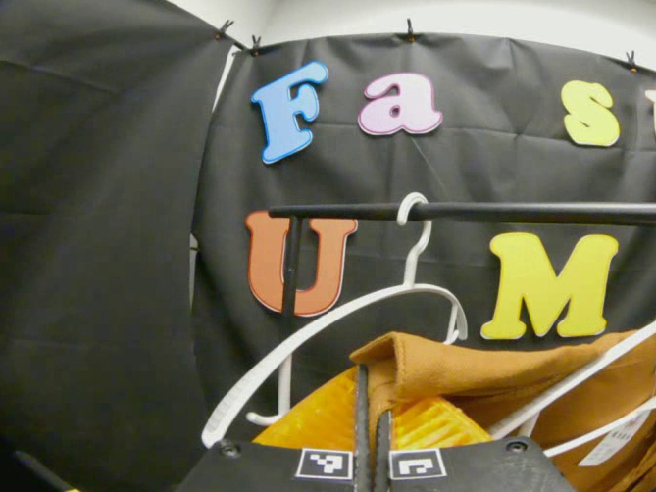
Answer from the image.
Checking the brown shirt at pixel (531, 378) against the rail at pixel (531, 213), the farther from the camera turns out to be the rail.
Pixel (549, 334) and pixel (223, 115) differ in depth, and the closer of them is pixel (549, 334).
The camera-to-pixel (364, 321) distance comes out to 69.1 centimeters.
